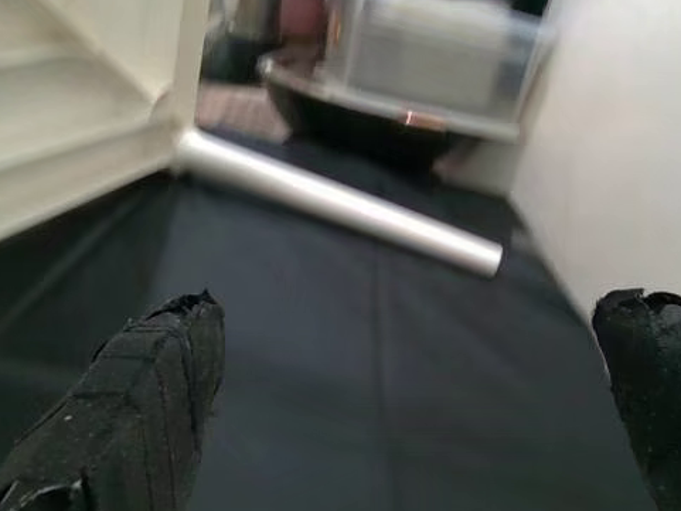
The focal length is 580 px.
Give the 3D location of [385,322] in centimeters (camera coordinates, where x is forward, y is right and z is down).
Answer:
(43.4, 3.5, 5.0)

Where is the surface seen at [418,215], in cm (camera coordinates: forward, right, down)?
(63.9, 8.7, -4.4)

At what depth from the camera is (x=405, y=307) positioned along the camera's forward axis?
1.503ft

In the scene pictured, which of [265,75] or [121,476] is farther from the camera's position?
[265,75]

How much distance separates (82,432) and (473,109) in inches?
29.33

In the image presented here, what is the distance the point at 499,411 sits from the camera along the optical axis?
1.199 feet

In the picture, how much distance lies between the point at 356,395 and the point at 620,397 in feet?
0.891

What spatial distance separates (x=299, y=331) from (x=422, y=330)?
0.097 m

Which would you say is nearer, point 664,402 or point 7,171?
point 664,402

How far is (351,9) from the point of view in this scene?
70.2cm

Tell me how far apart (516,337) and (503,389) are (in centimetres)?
7.4

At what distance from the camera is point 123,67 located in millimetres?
478

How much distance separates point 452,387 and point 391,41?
47.8 centimetres

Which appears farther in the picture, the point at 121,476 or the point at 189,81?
the point at 189,81

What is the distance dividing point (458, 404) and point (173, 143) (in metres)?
0.396

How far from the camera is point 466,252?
551mm

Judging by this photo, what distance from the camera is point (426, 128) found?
0.733m

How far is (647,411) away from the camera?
0.276ft

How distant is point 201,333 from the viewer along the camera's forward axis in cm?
9.4

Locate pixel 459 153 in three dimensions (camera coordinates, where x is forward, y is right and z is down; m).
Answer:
(0.799, 0.167, -0.142)

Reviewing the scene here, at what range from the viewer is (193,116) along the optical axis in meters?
0.610

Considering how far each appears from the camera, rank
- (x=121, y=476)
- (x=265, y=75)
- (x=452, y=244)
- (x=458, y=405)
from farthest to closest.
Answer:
1. (x=265, y=75)
2. (x=452, y=244)
3. (x=458, y=405)
4. (x=121, y=476)

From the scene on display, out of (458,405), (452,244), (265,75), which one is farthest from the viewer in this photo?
(265,75)
